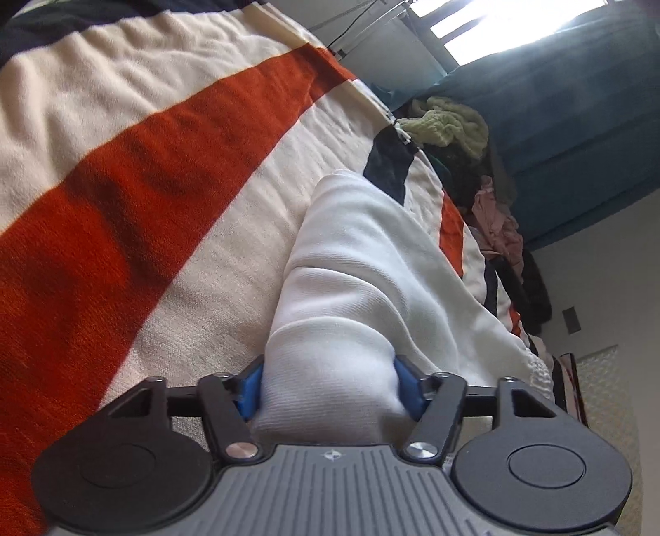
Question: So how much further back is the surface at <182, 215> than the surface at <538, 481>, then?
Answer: 13.0cm

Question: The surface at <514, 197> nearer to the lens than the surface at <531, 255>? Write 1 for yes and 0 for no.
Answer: 1

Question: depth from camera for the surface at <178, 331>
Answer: 15.2cm

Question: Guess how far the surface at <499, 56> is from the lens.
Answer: 104.4cm

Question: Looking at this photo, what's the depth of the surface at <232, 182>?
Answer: 21.3cm

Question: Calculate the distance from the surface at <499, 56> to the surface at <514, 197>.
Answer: 80.1cm

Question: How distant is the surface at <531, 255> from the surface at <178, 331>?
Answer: 229.8cm

